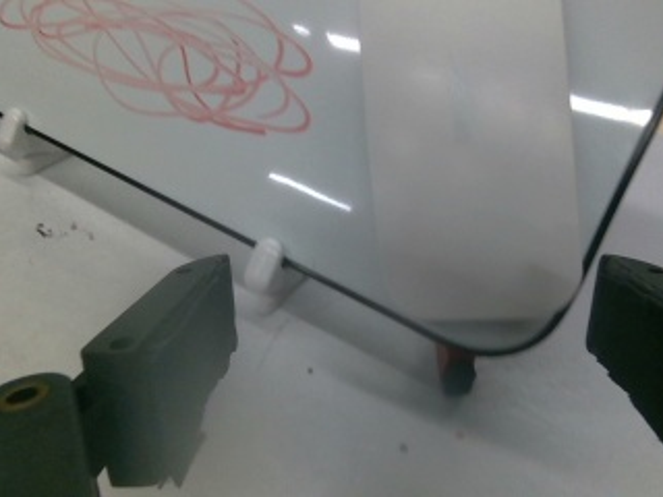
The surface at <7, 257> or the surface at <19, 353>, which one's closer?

the surface at <19, 353>

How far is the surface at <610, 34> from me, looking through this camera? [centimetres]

about 13.7 centimeters

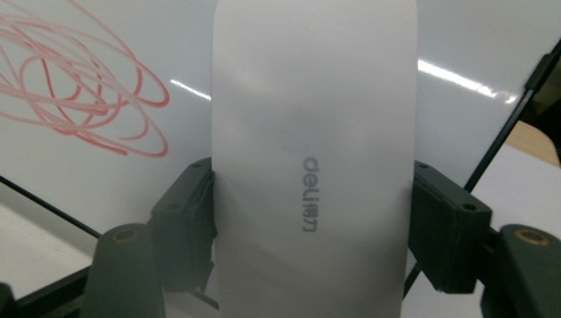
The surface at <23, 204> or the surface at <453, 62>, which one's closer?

the surface at <453, 62>

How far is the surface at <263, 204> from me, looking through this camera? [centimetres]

about 8.6 centimeters

